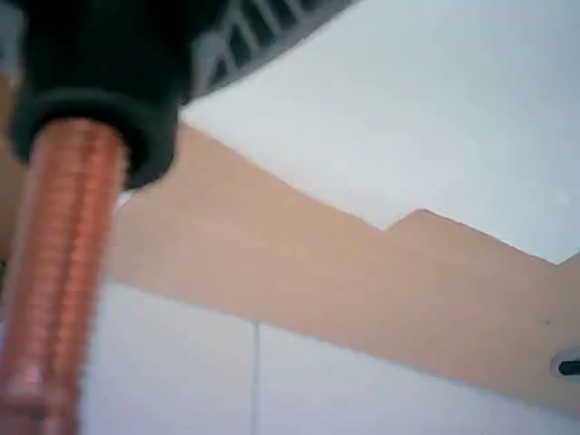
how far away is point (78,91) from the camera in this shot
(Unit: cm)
5.3
